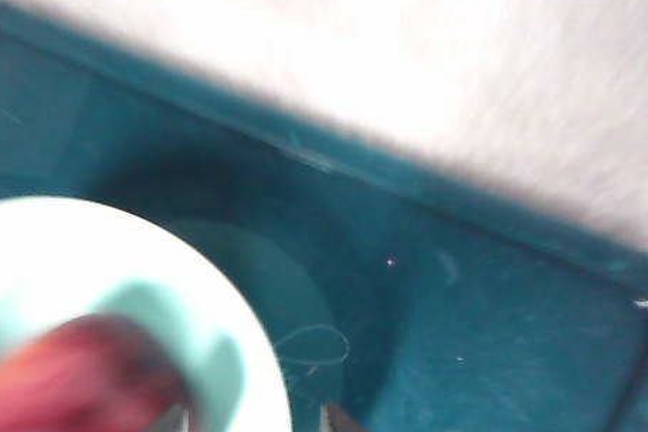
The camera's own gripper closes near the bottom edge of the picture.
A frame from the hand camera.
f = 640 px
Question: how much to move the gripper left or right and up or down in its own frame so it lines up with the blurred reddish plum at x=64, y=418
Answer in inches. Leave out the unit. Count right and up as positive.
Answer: [-1.9, -0.9]

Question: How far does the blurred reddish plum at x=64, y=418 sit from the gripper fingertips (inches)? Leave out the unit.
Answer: 2.6

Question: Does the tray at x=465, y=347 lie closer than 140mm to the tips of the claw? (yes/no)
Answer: Yes

